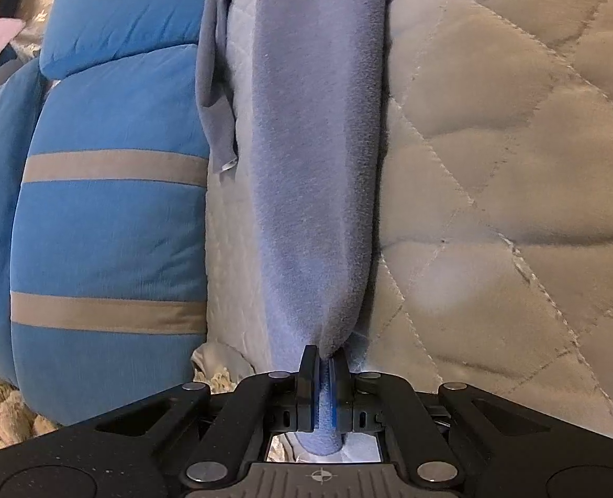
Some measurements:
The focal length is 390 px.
**Camera distance of point 586,168?**
About 2.6 inches

**Find the quilted cream bedspread. Give the pixel, then the depth in inches.**
559,165, 2.9 inches

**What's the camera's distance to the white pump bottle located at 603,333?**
No white pump bottle in view

